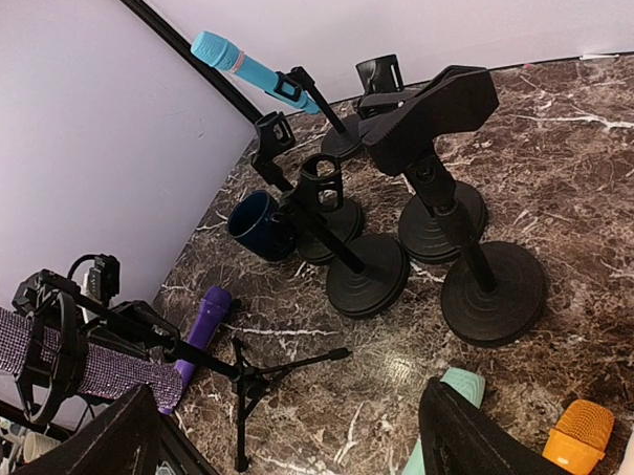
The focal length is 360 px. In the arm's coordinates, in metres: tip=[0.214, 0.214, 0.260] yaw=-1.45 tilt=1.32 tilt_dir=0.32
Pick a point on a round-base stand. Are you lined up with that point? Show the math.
Round-base stand: at (488, 320)
Spot straight below the gripper: (474, 456)
Gap right in the image: about 0.045 m
Gap up in the image: about 0.113 m
Image right, in the arm's axes = (cos(yaw), sin(yaw)) = (cos(-1.45), sin(-1.45)) = (0.121, -0.993)
Image up, in the arm's axes = (-sin(yaw), cos(yaw)) = (0.993, 0.121)
Move = gap right * image right + gap up * image up = 0.045 * (0.121, -0.993) + 0.113 * (0.993, 0.121) = (0.118, -0.031) m
New position = tip + move = (0.214, 0.214) + (0.118, -0.031) = (0.332, 0.183) m
Length of the move = sqrt(0.118^2 + (-0.031)^2) = 0.122 m
Lined up (within 0.02 m)? 0.122 >= 0.02, so no
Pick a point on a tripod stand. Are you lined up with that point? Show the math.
Tripod stand: at (253, 383)
Spot straight below the gripper: (474, 456)
Gap right in the image: about -0.233 m
Gap up in the image: about 0.128 m
Image right, in the arm's axes = (cos(yaw), sin(yaw)) = (cos(-1.45), sin(-1.45)) = (0.121, -0.993)
Image up, in the arm's axes = (-sin(yaw), cos(yaw)) = (0.993, 0.121)
Move = gap right * image right + gap up * image up = -0.233 * (0.121, -0.993) + 0.128 * (0.993, 0.121) = (0.099, 0.247) m
New position = tip + move = (0.214, 0.214) + (0.099, 0.247) = (0.313, 0.461) m
Length of the move = sqrt(0.099^2 + 0.247^2) = 0.266 m
Lined up (within 0.02 m)? 0.266 >= 0.02, so no
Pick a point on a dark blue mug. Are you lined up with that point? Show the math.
Dark blue mug: at (258, 225)
Spot straight below the gripper: (474, 456)
Gap right in the image: about -0.192 m
Gap up in the image: about 0.335 m
Image right, in the arm's axes = (cos(yaw), sin(yaw)) = (cos(-1.45), sin(-1.45)) = (0.121, -0.993)
Image up, in the arm's axes = (-sin(yaw), cos(yaw)) = (0.993, 0.121)
Move = gap right * image right + gap up * image up = -0.192 * (0.121, -0.993) + 0.335 * (0.993, 0.121) = (0.309, 0.231) m
New position = tip + move = (0.214, 0.214) + (0.309, 0.231) = (0.523, 0.445) m
Length of the move = sqrt(0.309^2 + 0.231^2) = 0.386 m
Lined up (within 0.02 m)? 0.386 >= 0.02, so no
